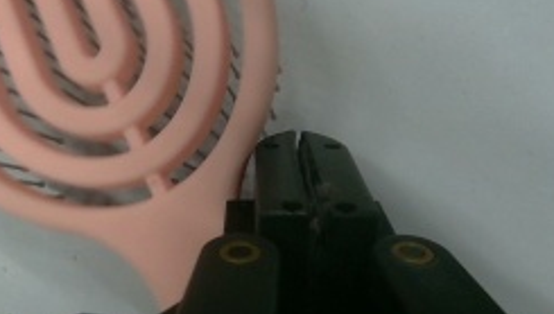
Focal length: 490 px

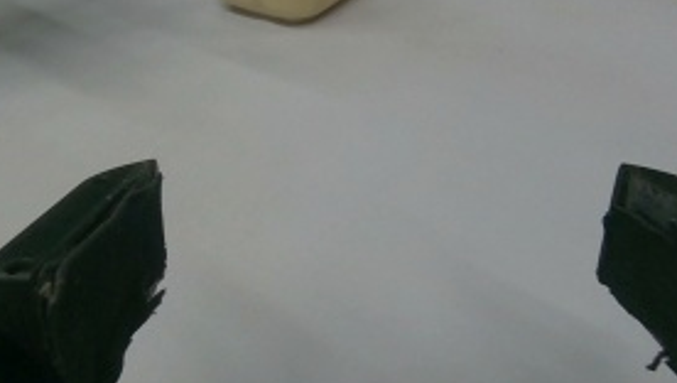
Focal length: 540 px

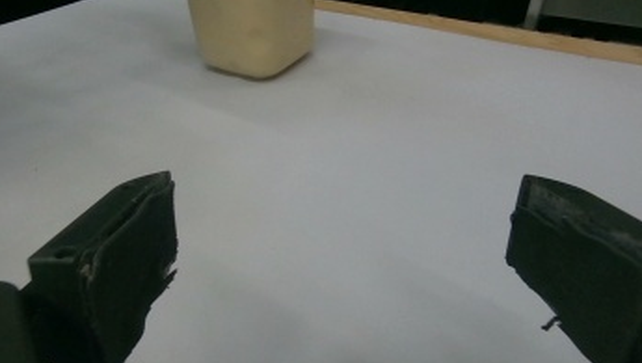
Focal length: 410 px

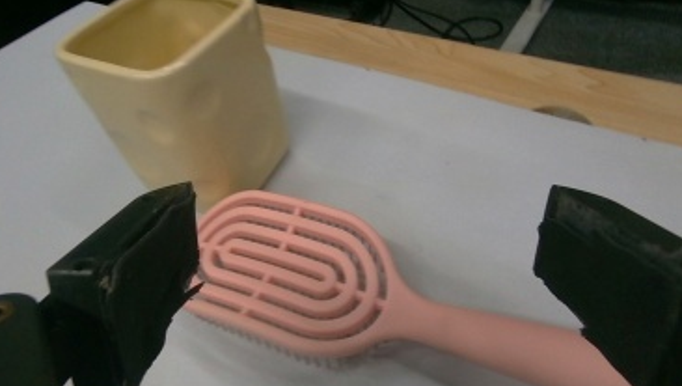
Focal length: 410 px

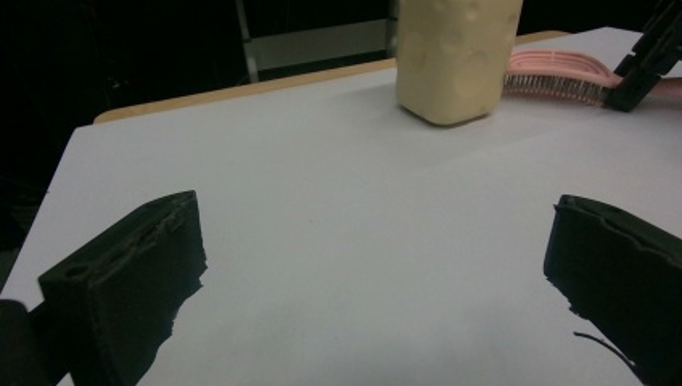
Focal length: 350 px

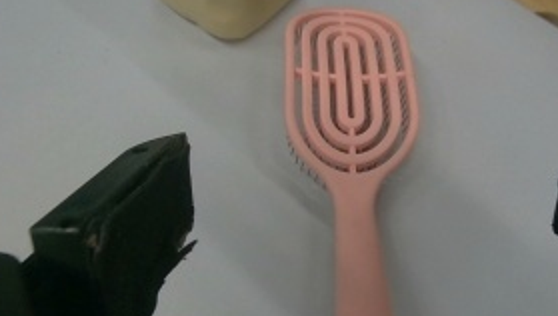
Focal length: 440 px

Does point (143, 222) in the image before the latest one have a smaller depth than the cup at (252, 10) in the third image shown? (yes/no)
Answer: Yes
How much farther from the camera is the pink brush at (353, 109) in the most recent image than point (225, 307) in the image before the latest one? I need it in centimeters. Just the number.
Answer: 5.0
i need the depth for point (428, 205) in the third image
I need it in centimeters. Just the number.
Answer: 21.4
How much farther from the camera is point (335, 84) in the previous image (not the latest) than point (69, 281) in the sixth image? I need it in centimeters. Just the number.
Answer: 36.8
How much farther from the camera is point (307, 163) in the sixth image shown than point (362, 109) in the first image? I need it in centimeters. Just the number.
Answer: 8.8
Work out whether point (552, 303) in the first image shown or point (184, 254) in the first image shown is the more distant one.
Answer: point (552, 303) in the first image shown
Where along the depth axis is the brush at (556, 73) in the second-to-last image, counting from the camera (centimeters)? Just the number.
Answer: 34.3
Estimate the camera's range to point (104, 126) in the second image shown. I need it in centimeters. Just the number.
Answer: 25.4
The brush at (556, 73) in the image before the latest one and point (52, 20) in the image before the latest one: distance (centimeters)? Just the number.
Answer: 135.8
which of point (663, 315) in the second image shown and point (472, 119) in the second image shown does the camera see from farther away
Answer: point (472, 119) in the second image shown
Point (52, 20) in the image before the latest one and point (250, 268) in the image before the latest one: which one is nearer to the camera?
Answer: point (250, 268) in the image before the latest one
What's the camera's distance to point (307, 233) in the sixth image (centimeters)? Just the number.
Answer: 23.2
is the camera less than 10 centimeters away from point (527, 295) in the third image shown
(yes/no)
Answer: No
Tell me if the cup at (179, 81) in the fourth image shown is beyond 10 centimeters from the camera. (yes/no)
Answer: Yes
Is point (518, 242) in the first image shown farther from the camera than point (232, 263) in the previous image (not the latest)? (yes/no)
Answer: No
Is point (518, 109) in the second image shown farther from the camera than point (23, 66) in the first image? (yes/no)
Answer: Yes
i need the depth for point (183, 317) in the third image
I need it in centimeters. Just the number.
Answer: 16.7
